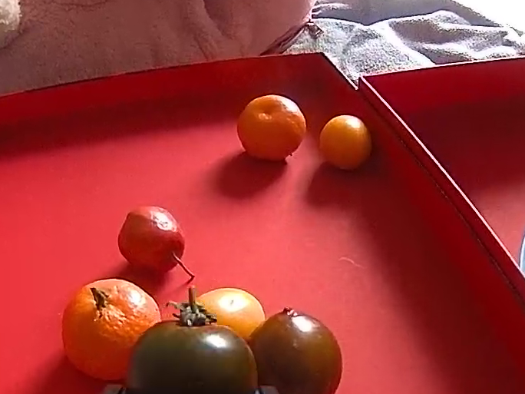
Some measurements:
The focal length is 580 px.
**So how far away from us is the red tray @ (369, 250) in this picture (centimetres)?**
The depth is 28 cm.

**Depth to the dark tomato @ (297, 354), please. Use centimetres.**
I'd say 20 cm.

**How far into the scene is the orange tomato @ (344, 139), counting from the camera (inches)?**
12 in.

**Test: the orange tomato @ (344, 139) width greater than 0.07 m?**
Nope

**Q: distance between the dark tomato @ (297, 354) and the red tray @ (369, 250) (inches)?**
I'd say 4 in.

